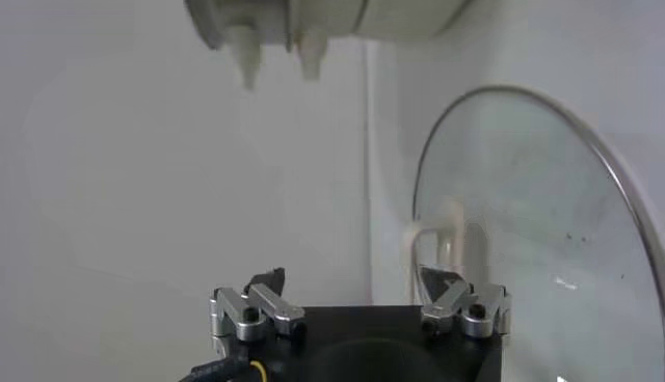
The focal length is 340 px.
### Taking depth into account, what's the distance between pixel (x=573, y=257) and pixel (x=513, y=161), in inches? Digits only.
2.9

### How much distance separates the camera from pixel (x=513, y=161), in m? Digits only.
0.237

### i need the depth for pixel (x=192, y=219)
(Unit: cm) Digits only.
62.8

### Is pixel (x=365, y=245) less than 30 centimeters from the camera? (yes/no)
no

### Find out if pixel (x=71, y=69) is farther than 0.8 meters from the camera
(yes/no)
no

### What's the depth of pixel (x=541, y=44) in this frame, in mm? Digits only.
205

